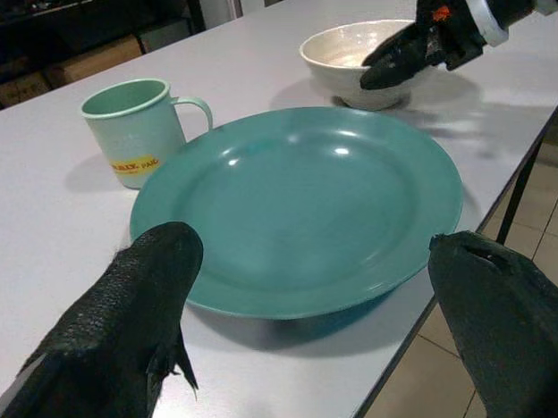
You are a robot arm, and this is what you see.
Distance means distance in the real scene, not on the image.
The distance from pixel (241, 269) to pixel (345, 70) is 212 mm.
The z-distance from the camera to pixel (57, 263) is 285 mm.
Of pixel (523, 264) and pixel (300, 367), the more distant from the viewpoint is pixel (300, 367).
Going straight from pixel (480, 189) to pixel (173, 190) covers 238 mm.
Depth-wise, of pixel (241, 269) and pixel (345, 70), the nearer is pixel (241, 269).
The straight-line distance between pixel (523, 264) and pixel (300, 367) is 147 mm.
